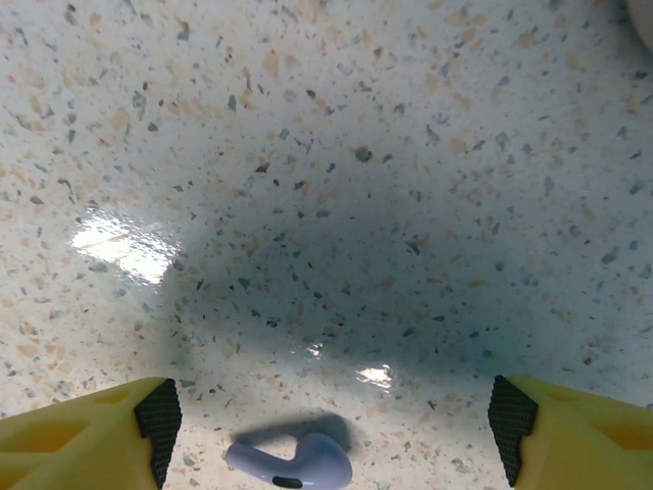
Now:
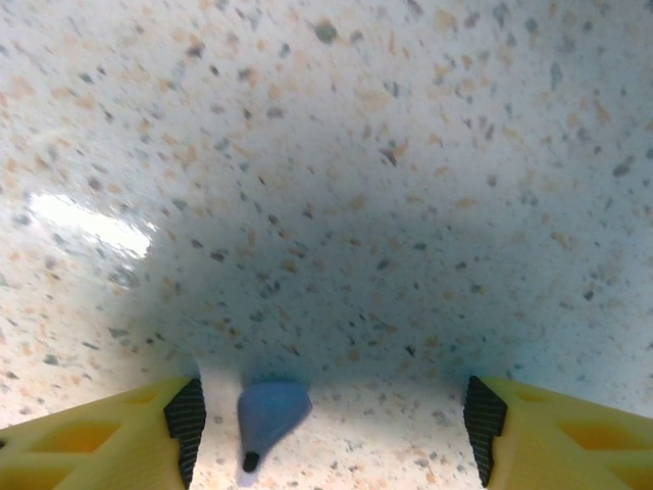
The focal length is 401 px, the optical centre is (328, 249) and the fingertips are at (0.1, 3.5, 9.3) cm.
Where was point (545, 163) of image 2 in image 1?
[543, 252]
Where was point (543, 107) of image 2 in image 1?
[539, 209]
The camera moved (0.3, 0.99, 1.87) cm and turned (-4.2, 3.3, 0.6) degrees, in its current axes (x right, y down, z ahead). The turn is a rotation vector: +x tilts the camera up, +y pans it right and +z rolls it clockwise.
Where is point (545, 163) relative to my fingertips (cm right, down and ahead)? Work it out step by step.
In image 1: (543, 252)
Lens distortion: small
Without the rotation = (543, 252) rotated by (4.2, -3.3, -0.6) degrees = (514, 221)
Shift in y = 221 − 163 = 58 px
Pixels from centre = 221 − 249 = -28 px
Depth = (focal length × move down − pixels from centre × move ahead) ÷ shift = (401 × 0.99 − (-28) × 1.87) ÷ 58 = (396.99 − (-52.36)) ÷ 58 = 449.35 ÷ 58 = 7.7 cm
Right of the camera = (x − centre x) × depth ÷ focal length = (545 − 328) × 7.7 ÷ 401 = 4.2 cm
Down from the camera = (y − centre y) × depth ÷ focal length = (163 − 249) × 7.7 ÷ 401 = -1.7 cm
From the fingertips = (right, down, depth) − fingertips = (4.2, -1.7, 7.7) − (0.1, 3.5, 9.3) = (4.1, -5.2, -1.6) cm
Would the fingertips close on that exact spot? no
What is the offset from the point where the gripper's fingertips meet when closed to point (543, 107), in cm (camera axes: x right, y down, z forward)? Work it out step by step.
In image 1: (539, 209)
Lens distortion: small
Without the rotation = (539, 209) rotated by (4.2, -3.3, -0.6) degrees = (512, 179)
Shift in y = 179 − 107 = 72 px
Pixels from centre = 179 − 249 = -70 px
Depth = (focal length × move down − pixels from centre × move ahead) ÷ shift = (401 × 0.99 − (-70) × 1.87) ÷ 72 = (396.99 − (-130.9)) ÷ 72 = 527.89 ÷ 72 = 7.3 cm
Right of the camera = (x − centre x) × depth ÷ focal length = (543 − 328) × 7.3 ÷ 401 = 3.9 cm
Down from the camera = (y − centre y) × depth ÷ focal length = (107 − 249) × 7.3 ÷ 401 = -2.6 cm
From the fingertips = (right, down, depth) − fingertips = (3.9, -2.6, 7.3) − (0.1, 3.5, 9.3) = (3.8, -6.1, -2.0) cm
Would the fingertips close on that exact spot? no
